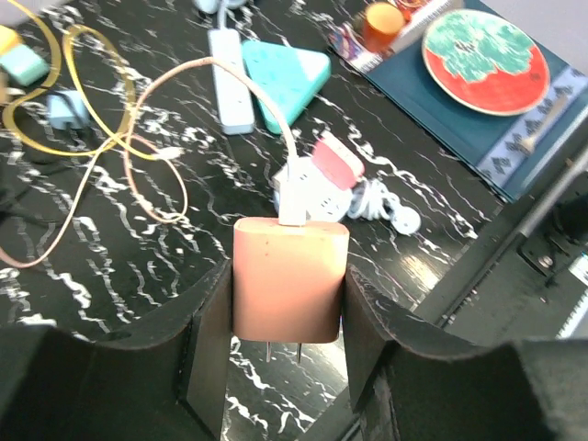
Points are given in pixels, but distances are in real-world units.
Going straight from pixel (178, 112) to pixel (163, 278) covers 244 mm.
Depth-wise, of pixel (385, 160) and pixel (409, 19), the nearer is pixel (385, 160).
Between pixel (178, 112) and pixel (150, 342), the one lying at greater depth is pixel (178, 112).
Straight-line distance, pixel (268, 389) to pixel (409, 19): 638 mm.
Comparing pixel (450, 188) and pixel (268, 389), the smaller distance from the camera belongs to pixel (268, 389).
